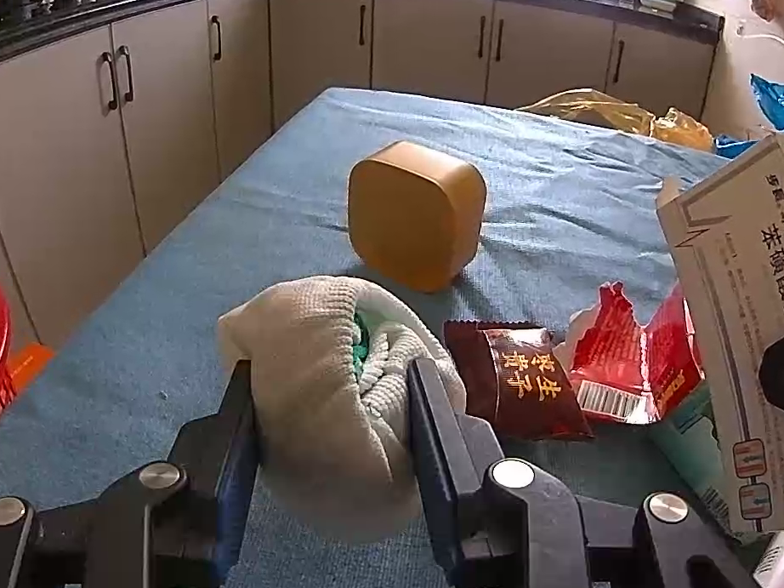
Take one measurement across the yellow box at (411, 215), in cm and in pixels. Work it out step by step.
Physical size ≈ 7.1 cm
Edge pixels: (347, 194), (479, 238)
Apparent size = √((479 − 347)² + (238 − 194)²) = 139 px
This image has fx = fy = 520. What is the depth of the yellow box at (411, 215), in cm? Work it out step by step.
Distance from the camera = focal length × physical size ÷ apparent size = 520 × 7.1 ÷ 139 = 26.6 cm
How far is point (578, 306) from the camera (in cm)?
25.2
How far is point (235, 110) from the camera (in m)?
1.56
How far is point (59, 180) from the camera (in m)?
0.93
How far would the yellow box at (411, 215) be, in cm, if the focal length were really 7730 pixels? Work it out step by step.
Distance from the camera = focal length × physical size ÷ apparent size = 7730 × 7.1 ÷ 139 = 394.8 cm
